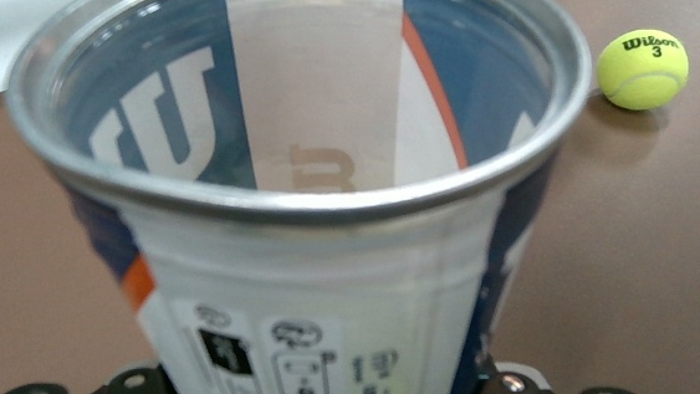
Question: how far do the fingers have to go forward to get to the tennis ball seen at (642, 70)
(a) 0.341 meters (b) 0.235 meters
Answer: (b)

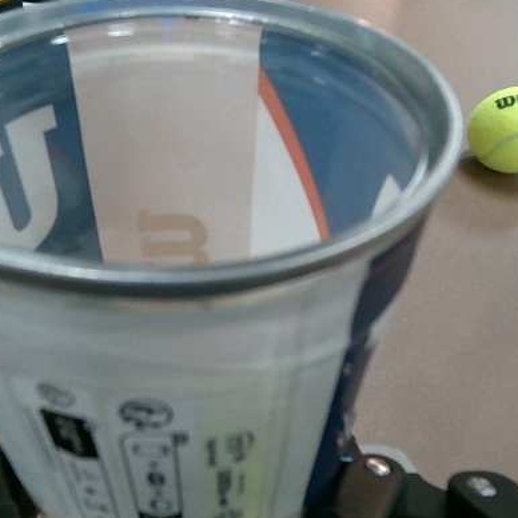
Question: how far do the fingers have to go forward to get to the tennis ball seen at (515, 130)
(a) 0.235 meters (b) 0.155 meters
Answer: (a)

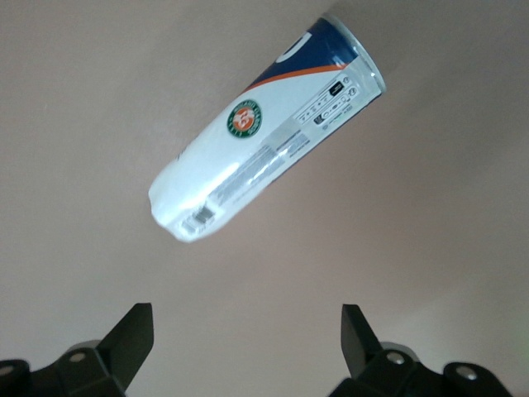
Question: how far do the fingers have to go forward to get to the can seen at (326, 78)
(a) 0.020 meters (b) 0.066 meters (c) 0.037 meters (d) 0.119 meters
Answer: (b)

